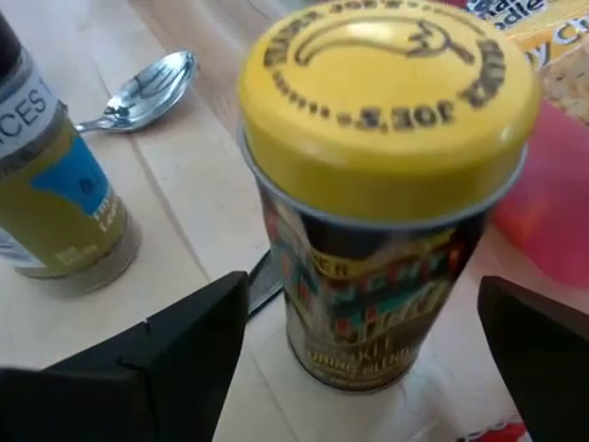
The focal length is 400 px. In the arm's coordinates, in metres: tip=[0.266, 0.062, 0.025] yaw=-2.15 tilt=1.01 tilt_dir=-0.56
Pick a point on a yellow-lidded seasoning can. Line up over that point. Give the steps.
Yellow-lidded seasoning can: at (383, 184)
Going straight down, the gripper lands at: (368, 291)
Error right in the picture ≈ -0.002 m
Error up in the picture ≈ -0.017 m, after correcting for the viewing angle (in raw pixels, the point is above the landing spot)
Picture right, in the arm's axes = (cos(yaw), sin(yaw)) = (cos(-2.15), sin(-2.15)) = (-0.547, -0.837)
Picture up, in the arm's axes = (-sin(yaw), cos(yaw)) = (0.837, -0.547)
Move = error right · picture right + error up · picture up = -0.002 · (-0.547, -0.837) + (-0.017) · (0.837, -0.547) = (-0.013, 0.011) m
Goal = tip + move = (0.266, 0.062) + (-0.013, 0.011) = (0.253, 0.073) m
Length of the move = √((-0.013)² + 0.011²) = 0.017 m
Lined up before moving (within 0.02 m)? 0.017 < 0.02, so yes
